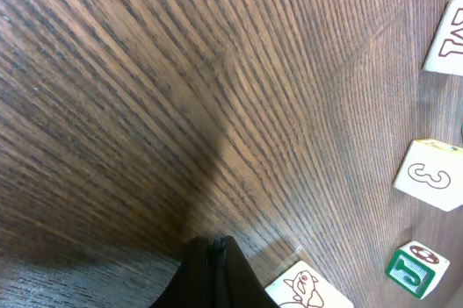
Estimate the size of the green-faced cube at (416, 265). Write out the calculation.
Physical span ≈ 3.9 cm
Endpoints: (403, 287), (428, 248)
Apparent span = sqrt((428 - 403)^2 + (287 - 248)^2) = 46 px
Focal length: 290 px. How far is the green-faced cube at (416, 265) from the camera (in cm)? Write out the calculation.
Distance = focal length * physical span / apparent span = 290 * 3.9 / 46 = 24.6 cm
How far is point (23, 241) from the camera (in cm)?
6.3
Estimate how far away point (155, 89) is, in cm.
6.6
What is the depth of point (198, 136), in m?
0.078
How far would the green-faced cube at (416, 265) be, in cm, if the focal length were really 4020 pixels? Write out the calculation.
Distance = focal length * physical span / apparent span = 4020 * 3.9 / 46 = 340.8 cm
